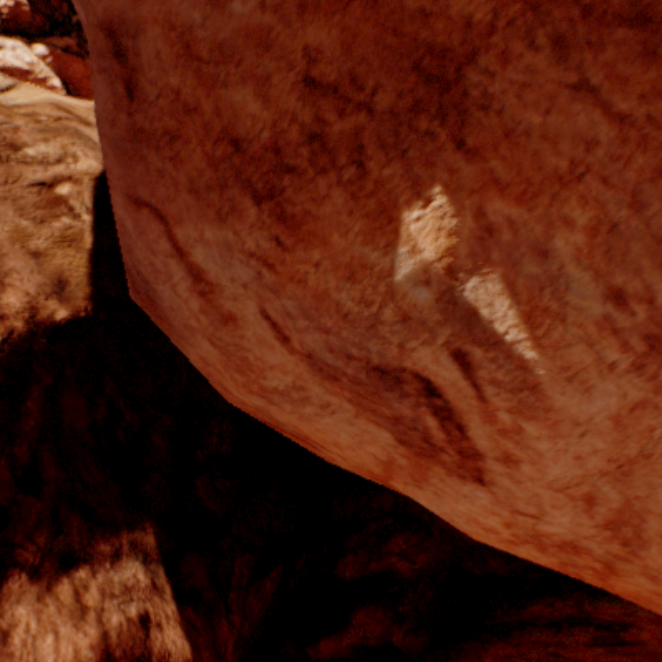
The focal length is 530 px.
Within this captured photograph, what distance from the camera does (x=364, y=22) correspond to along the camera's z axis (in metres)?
3.08

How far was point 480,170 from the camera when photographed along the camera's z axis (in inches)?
119

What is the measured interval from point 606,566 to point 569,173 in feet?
9.31

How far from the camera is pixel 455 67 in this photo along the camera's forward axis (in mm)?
2974

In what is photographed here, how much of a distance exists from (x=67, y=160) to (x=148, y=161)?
3793mm

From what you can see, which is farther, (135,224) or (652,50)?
(135,224)

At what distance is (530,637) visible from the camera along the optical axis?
7.82 m

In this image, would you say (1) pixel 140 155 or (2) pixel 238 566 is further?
(2) pixel 238 566

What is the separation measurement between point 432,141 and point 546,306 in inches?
44.4

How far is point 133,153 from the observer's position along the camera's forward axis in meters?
4.28

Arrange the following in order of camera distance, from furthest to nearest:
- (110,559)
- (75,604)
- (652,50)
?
(110,559), (75,604), (652,50)

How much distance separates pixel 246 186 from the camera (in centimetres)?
362

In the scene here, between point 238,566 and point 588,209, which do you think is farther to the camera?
point 238,566

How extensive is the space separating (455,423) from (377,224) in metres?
1.40

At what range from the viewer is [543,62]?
2.89 meters

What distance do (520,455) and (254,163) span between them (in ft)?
8.50

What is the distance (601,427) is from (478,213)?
4.99ft

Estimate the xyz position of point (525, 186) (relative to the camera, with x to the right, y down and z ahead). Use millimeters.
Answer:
(1053, -780, 2984)

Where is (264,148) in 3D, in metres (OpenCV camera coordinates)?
(-0.43, -1.17, 3.49)

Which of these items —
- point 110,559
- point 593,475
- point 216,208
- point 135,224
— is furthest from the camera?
point 110,559

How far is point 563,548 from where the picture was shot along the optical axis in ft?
12.8

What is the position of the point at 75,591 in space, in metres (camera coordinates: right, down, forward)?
(-2.68, 2.73, 5.31)

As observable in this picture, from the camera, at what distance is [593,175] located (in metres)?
2.95
